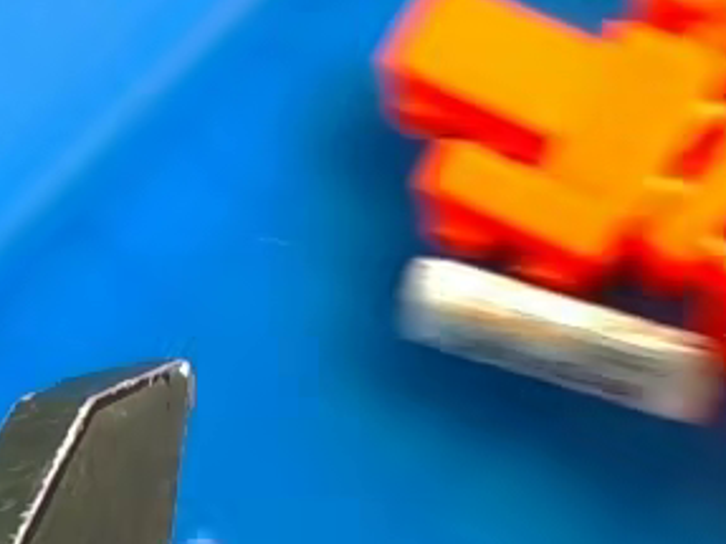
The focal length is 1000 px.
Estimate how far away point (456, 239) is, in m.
0.154
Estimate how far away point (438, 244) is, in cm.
16.3
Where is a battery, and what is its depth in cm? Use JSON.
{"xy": [481, 315], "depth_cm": 14.5}
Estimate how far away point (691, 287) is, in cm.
15.0
